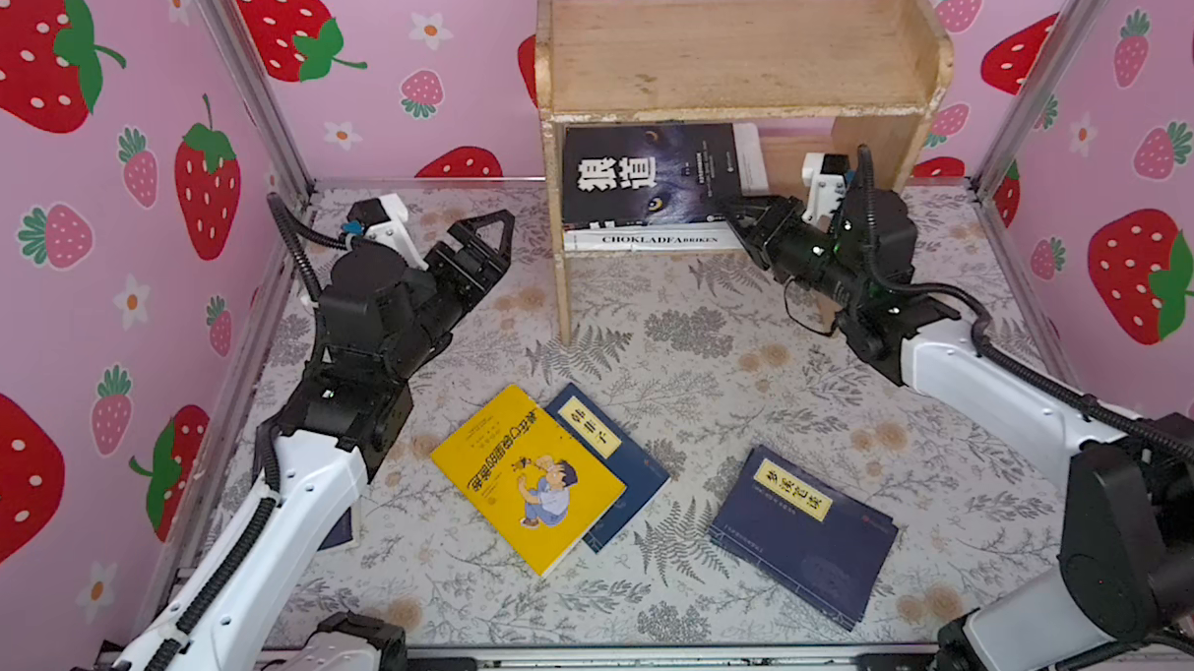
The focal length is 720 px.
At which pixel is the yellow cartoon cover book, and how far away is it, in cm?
(514, 463), 90.3 cm
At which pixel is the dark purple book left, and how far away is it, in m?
(345, 530), 0.848 m
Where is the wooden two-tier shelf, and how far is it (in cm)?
(874, 65), 75.5 cm
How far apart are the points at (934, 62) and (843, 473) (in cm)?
51.5
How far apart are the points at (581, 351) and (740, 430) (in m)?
0.248
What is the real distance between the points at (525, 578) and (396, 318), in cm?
41.9
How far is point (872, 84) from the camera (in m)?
0.738
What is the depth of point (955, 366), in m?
0.582
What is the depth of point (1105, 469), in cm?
45.0
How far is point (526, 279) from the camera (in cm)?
111.6
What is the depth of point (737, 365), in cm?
102.0
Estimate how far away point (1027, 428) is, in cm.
52.2
